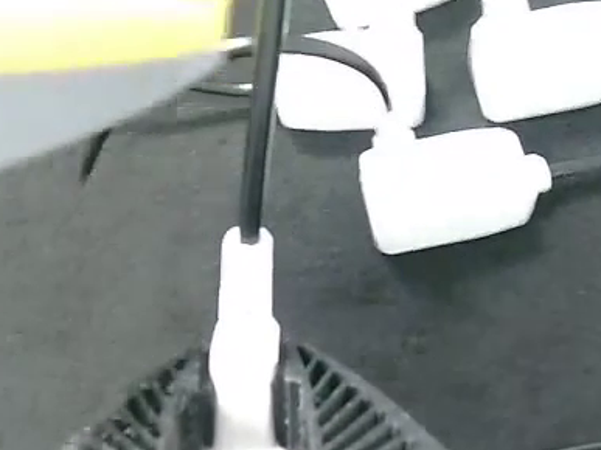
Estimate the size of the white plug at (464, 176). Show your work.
Actual size ≈ 5.6 cm
Edges: (364, 196), (544, 161)
Size in the image = √((544 - 364)² + (196 - 161)²) = 183 px
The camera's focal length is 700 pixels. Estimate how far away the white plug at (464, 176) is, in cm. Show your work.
Depth = focal length × actual size / size in the image = 700 × 5.6 / 183 = 21.4 cm
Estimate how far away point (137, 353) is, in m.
0.227
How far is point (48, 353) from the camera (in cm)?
23.2
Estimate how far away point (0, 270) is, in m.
0.248
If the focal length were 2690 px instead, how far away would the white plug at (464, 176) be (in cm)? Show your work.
Depth = focal length × actual size / size in the image = 2690 × 5.6 / 183 = 82.3 cm
